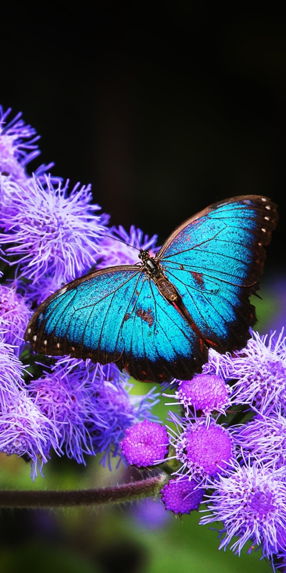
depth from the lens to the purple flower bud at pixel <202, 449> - 34.3cm.
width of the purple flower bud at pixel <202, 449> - 2.2cm.
